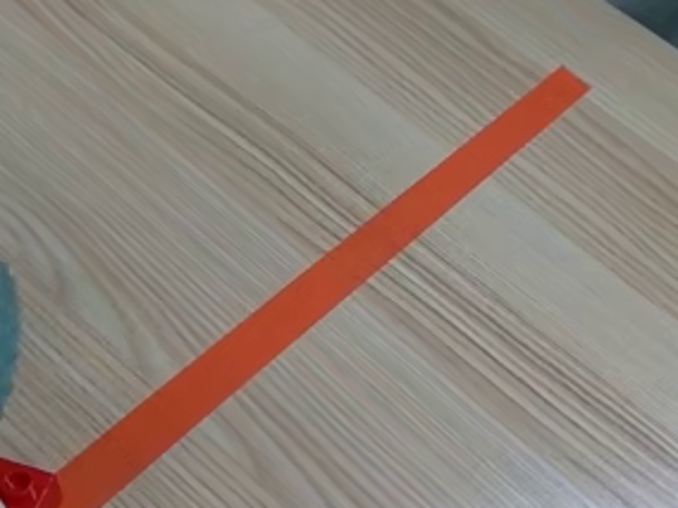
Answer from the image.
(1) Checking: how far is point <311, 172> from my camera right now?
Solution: approximately 16.4 inches
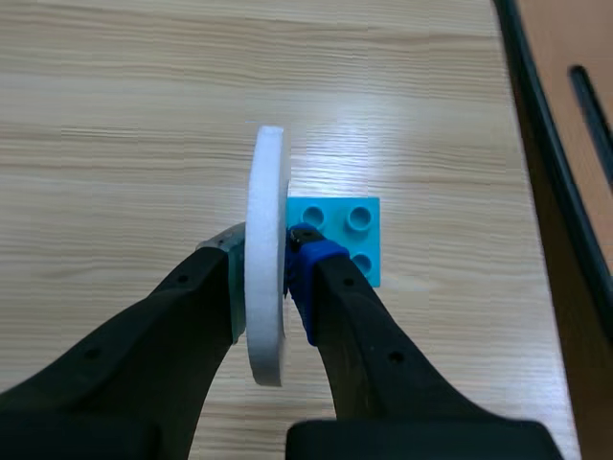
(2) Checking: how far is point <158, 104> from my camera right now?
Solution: approximately 12.2 inches
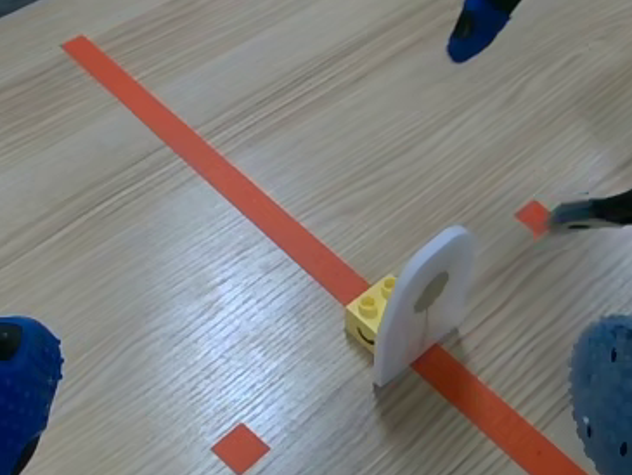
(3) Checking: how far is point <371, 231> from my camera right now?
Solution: approximately 15.4 inches
